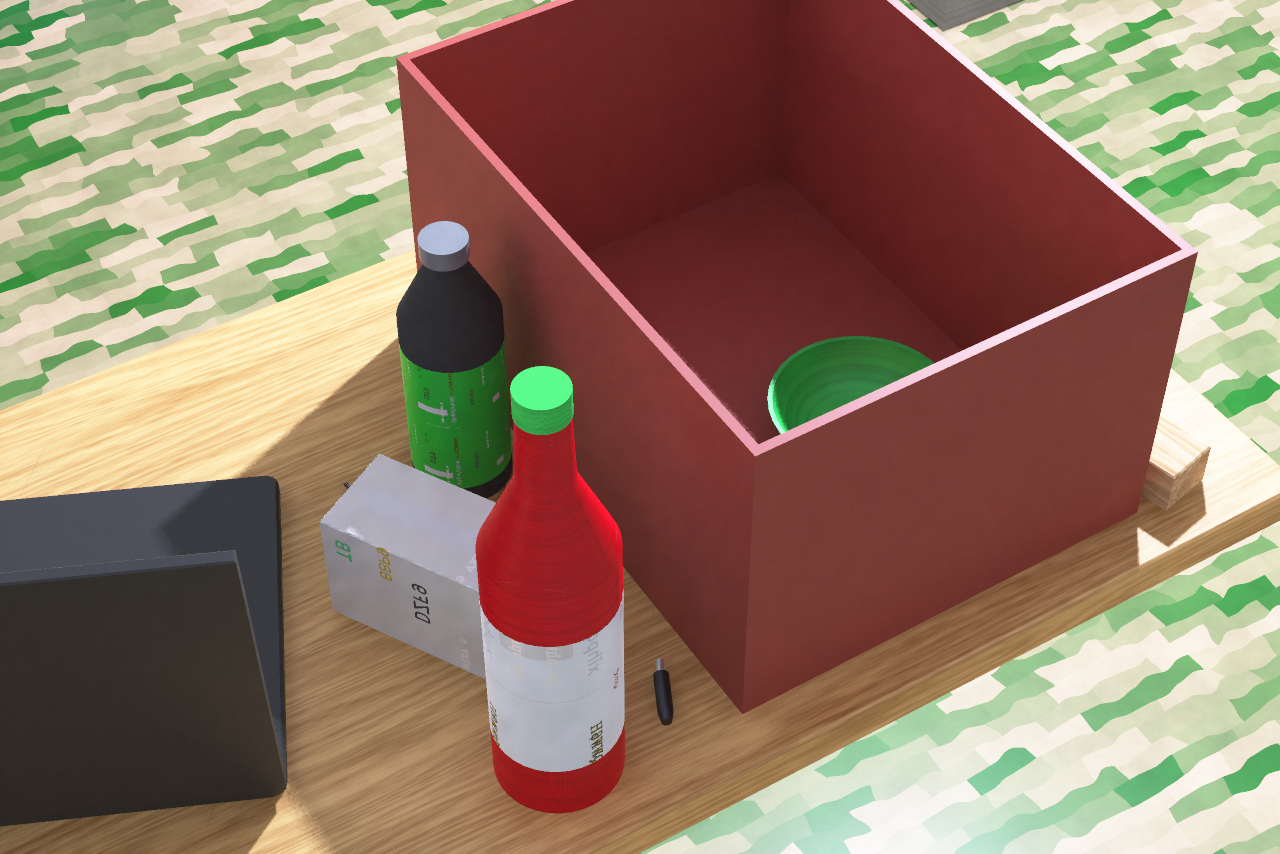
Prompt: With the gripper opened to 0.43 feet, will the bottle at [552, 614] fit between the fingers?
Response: Yes

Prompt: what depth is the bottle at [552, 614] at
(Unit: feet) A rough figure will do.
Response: 4 feet

